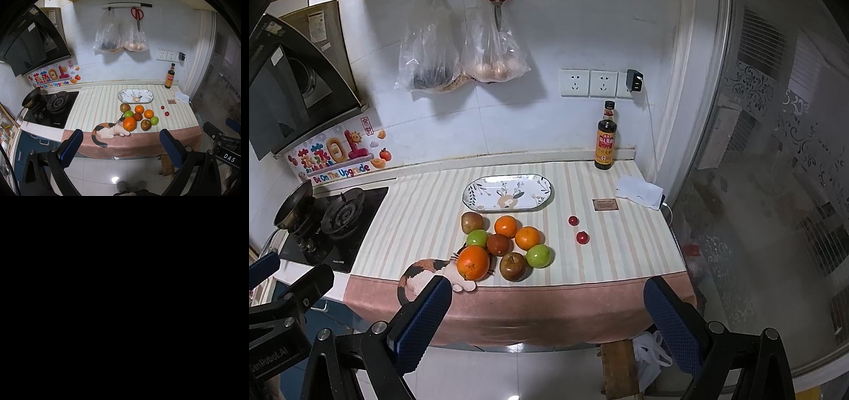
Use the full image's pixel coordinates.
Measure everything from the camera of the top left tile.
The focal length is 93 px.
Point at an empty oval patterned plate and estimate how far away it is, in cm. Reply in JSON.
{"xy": [149, 94], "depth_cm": 70.7}
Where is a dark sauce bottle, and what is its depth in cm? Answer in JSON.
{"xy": [170, 77], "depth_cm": 68.8}
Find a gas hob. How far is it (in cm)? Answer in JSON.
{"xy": [51, 108], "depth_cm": 62.7}
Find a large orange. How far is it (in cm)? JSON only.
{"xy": [129, 123], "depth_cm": 48.4}
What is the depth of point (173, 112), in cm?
58.7
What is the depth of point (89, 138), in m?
0.49
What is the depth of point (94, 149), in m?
0.48
